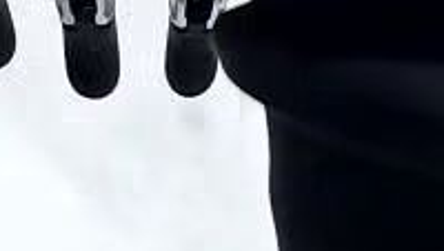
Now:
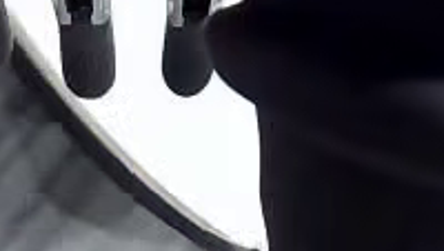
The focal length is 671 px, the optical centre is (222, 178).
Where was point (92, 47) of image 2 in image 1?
on the gripper
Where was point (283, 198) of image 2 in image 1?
on the gripper
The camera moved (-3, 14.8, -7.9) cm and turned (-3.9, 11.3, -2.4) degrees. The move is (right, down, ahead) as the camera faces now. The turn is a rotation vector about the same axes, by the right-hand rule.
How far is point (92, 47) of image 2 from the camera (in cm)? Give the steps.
Match in image 1: it moves with the camera, so can't triangulate
Depth by eye ~ 17.0 cm
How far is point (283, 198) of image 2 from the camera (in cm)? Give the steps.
Match in image 1: it moves with the camera, so can't triangulate
Depth by eye ~ 6.4 cm
